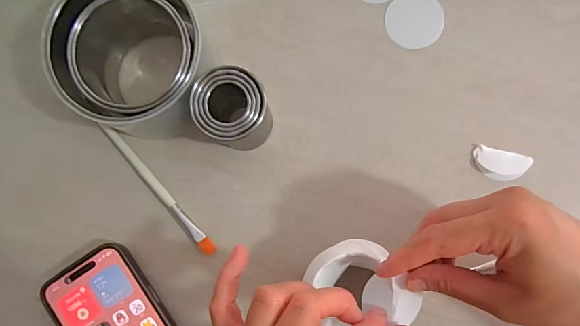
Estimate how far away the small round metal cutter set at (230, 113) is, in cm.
30.1
